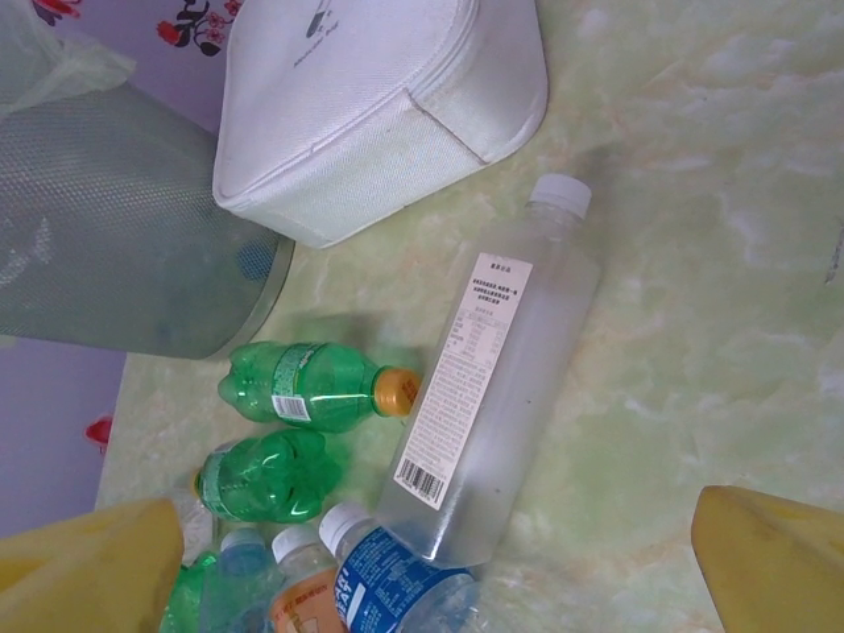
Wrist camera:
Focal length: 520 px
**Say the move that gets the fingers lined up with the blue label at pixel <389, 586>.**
Left: 19 millimeters, down: 148 millimeters.

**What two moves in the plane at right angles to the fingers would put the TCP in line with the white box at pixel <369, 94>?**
Left: 35 millimeters, up: 65 millimeters.

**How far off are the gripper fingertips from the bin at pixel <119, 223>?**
365 millimeters.

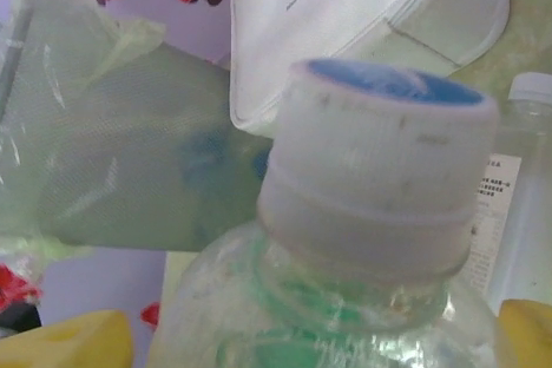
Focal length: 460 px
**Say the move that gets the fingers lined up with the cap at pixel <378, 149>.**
Right: 10 millimeters, up: 40 millimeters.

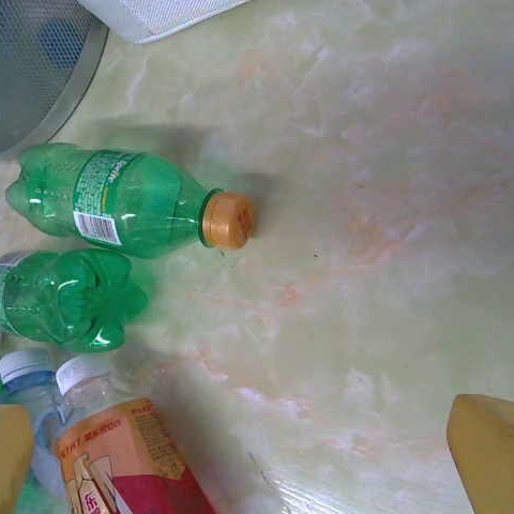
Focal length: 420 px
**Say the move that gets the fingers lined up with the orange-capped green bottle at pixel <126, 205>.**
Left: 57 millimeters, up: 5 millimeters.

